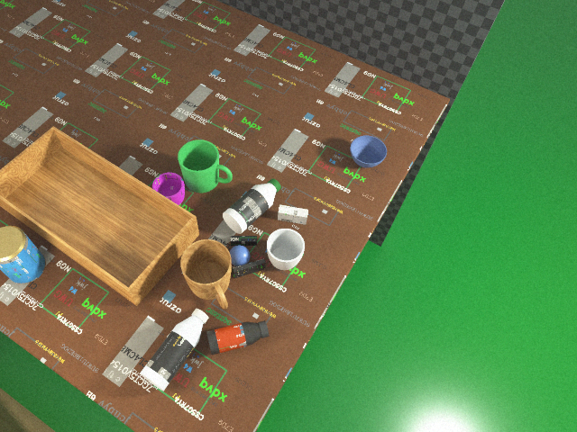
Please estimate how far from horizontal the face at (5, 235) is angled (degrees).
Around 0°
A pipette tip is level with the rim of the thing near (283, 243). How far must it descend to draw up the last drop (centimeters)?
Around 5.4 centimetres
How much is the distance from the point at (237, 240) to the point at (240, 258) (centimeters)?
Around 5.4 centimetres
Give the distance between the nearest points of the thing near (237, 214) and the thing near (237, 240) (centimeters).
Around 0.6 centimetres
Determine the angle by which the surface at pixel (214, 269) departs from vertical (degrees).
Around 90°
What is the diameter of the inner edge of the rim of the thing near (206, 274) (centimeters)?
Around 8.8 centimetres
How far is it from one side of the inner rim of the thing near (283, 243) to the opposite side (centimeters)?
Around 6.7 centimetres
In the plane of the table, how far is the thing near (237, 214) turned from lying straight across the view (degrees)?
Around 49°
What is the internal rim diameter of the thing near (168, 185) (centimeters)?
Around 5.7 centimetres
